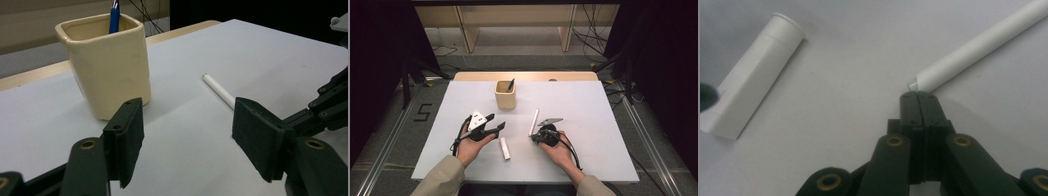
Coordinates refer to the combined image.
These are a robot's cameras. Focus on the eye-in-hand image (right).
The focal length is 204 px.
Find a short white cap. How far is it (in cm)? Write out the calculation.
Position in the image: (752, 75)
Edge pixels: (713, 134), (789, 19)
Span in pixels = sqrt((789 - 713)^2 + (134 - 19)^2) = 138 px
Actual span ≈ 8.8 cm
Distance = focal length * actual span / span in pixels = 204 * 8.8 / 138 = 13.0 cm
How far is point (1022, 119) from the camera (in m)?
0.104
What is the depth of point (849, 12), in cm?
16.9
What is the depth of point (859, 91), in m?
0.133
